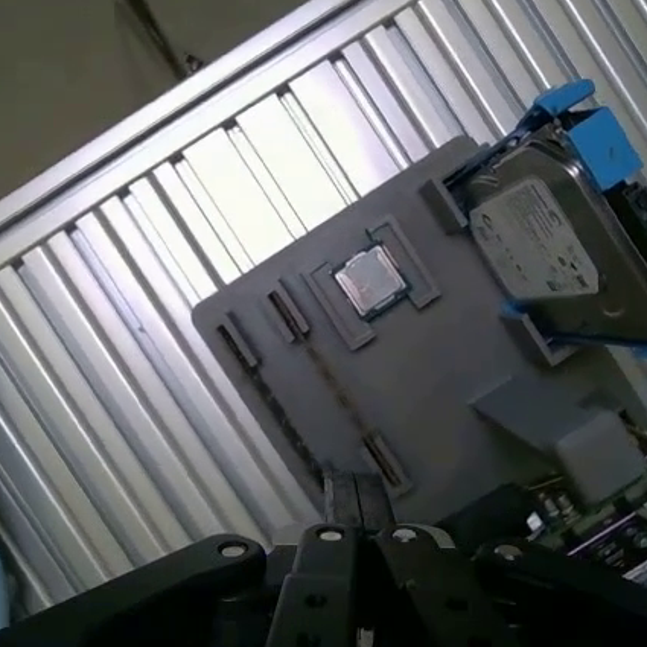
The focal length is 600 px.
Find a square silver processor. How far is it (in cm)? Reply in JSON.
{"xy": [372, 282], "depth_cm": 35.6}
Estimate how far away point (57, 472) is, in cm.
37.4
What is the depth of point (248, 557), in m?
0.105
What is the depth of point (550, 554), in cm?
11.0
